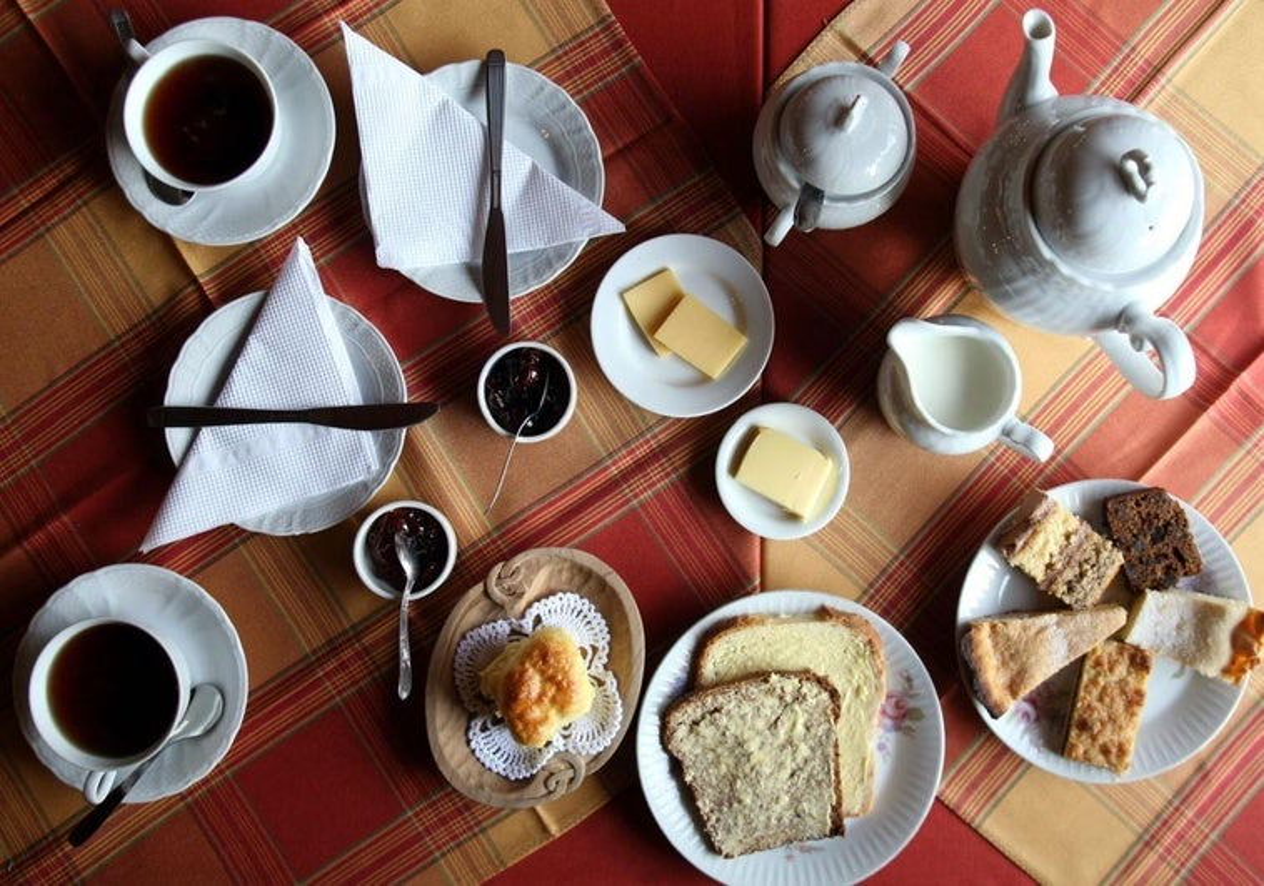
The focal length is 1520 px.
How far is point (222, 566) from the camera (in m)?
1.009
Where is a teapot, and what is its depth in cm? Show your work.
Location: (1084, 221)
Edge pixels: (1024, 14), (1161, 397)
Size in pixels = sqrt((1161 - 1024)**2 + (397 - 14)**2) = 407 px
Actual size ~ 23.2 cm
Distance from the camera = focal length * actual size / size in pixels = 1520 * 23.2 / 407 = 86.6 cm
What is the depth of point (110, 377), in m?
1.005
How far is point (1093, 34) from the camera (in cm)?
102.3
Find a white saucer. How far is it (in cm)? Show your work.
Location: (1168, 684)
Edge pixels: (994, 528), (1191, 755)
Size in pixels = sqrt((1191 - 994)**2 + (755 - 528)**2) = 301 px
Actual size ~ 20.1 cm
Distance from the camera = focal length * actual size / size in pixels = 1520 * 20.1 / 301 = 101.5 cm
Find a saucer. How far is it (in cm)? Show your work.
Location: (369, 379)
Edge pixels: (189, 339), (394, 468)
Size in pixels = sqrt((394 - 189)**2 + (468 - 339)**2) = 242 px
Actual size ~ 15.6 cm
Distance from the camera = focal length * actual size / size in pixels = 1520 * 15.6 / 242 = 98.0 cm
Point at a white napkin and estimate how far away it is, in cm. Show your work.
Location: (274, 449)
Edge pixels: (157, 546), (327, 299)
Size in pixels = sqrt((327 - 157)**2 + (546 - 299)**2) = 300 px
Actual size ~ 19.0 cm
Distance from the camera = focal length * actual size / size in pixels = 1520 * 19.0 / 300 = 96.3 cm
